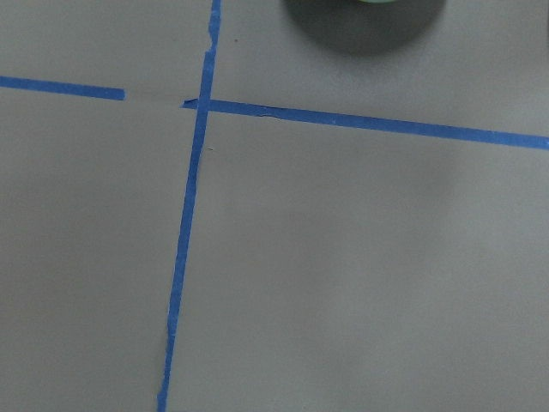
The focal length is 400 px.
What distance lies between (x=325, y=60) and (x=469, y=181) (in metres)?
0.15

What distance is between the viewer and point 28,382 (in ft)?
1.18

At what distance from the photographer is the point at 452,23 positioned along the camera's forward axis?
12.62 inches

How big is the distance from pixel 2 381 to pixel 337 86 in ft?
1.31

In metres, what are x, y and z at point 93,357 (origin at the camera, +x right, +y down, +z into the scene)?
(-0.162, 0.136, 0.352)

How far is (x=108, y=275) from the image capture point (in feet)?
1.15

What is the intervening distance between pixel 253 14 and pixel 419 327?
0.30 meters

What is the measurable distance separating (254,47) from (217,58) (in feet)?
0.11

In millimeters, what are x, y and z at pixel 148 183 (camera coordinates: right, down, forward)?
(-111, -19, 347)

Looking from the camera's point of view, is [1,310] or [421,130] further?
[1,310]

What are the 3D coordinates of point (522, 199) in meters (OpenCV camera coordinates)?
(0.197, -0.004, 0.316)

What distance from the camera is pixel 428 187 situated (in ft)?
1.06

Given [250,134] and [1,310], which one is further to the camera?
[1,310]

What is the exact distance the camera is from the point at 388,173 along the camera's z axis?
0.33 meters

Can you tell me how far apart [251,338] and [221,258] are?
0.238ft

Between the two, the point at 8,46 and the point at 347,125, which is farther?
the point at 8,46

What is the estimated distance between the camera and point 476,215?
1.048 ft

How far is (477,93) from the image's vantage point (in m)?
0.32

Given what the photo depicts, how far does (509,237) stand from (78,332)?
37.5 cm

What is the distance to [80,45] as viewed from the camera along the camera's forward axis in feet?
1.16

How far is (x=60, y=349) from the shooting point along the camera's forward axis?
1.166ft
